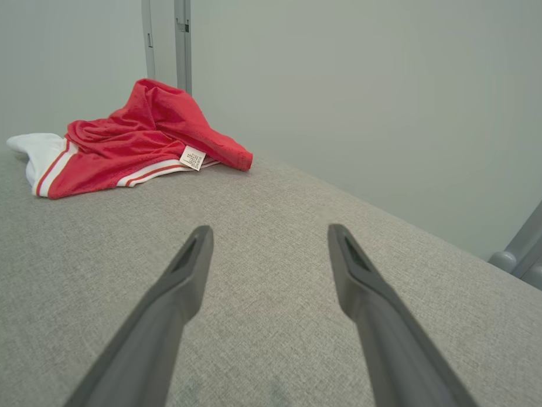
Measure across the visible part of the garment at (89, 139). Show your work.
True span ≈ 22.8 cm
Edges: (16, 150), (207, 123)
Apparent span = √((207 − 16)² + (150 − 123)²) = 193 px
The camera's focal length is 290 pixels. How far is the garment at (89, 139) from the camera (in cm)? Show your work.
Distance from the camera = focal length × true span ÷ apparent span = 290 × 22.8 ÷ 193 = 34.3 cm
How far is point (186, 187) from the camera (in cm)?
32.9
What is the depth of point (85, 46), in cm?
70.1
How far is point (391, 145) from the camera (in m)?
0.61
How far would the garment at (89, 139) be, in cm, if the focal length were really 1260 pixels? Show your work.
Distance from the camera = focal length × true span ÷ apparent span = 1260 × 22.8 ÷ 193 = 148.8 cm
